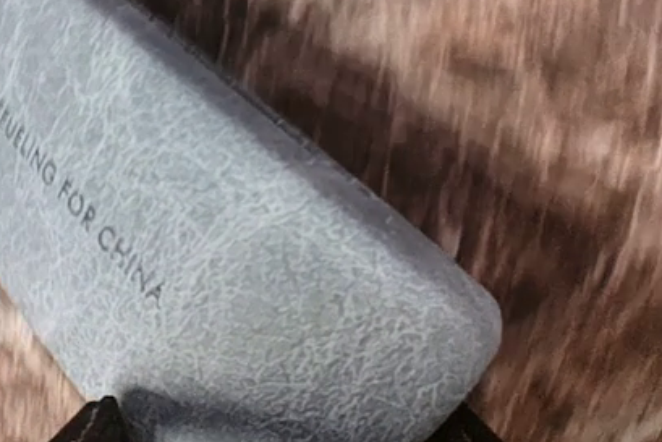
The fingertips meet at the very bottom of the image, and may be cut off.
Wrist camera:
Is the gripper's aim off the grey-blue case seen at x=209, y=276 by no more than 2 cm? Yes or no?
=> no
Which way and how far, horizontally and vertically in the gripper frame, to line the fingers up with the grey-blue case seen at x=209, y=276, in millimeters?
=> Shift 10 mm left and 32 mm up.
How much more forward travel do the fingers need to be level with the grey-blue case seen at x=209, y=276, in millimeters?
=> Looks like 7 mm.
